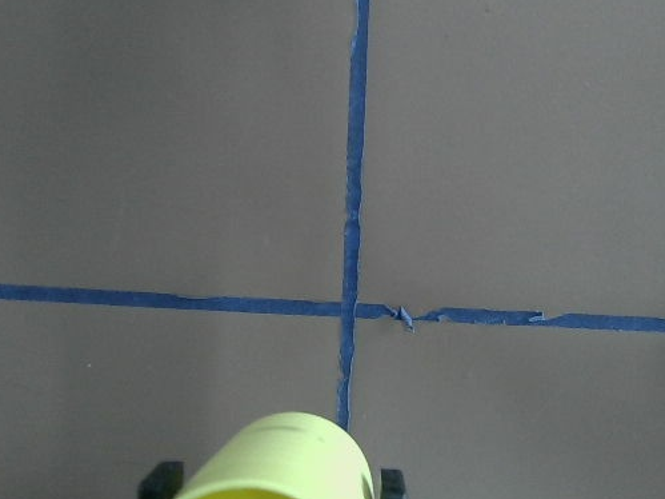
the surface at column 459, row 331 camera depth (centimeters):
39.6
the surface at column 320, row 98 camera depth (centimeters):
37.4
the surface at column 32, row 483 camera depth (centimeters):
42.5
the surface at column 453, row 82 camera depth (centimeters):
37.0
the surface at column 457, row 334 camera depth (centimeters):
39.6
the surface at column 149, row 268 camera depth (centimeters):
39.6
